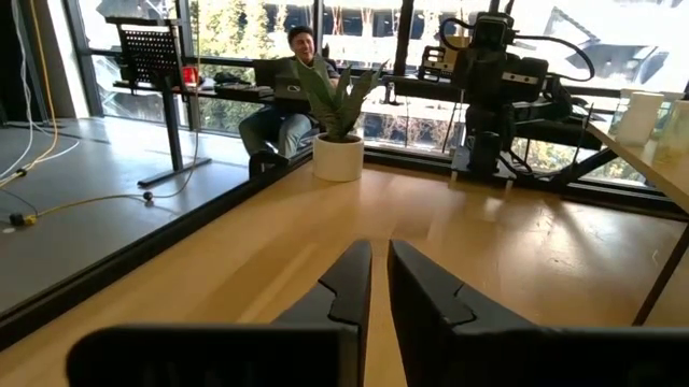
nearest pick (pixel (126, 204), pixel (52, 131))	Pixel (126, 204).
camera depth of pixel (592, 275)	42 centimeters.
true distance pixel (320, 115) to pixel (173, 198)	226 centimeters.
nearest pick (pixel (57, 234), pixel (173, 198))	Pixel (57, 234).
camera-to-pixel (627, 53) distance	274 centimeters.
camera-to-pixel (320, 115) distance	65 centimeters.
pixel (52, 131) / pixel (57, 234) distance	260 centimeters.
